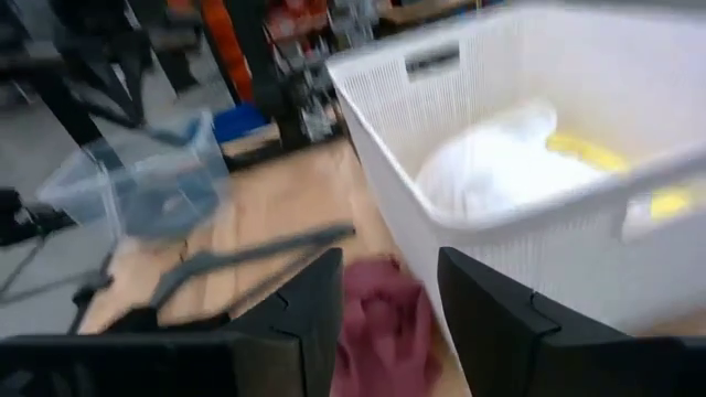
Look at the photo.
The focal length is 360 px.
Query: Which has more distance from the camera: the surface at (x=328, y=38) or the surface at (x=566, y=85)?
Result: the surface at (x=328, y=38)
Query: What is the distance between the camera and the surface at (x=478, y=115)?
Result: approximately 21.6 inches
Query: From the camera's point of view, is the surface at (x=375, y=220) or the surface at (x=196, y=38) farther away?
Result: the surface at (x=375, y=220)
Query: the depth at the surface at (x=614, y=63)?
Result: approximately 15.1 inches
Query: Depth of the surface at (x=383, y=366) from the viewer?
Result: approximately 12.3 inches
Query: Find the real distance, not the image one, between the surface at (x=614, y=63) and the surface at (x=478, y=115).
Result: approximately 7.5 inches
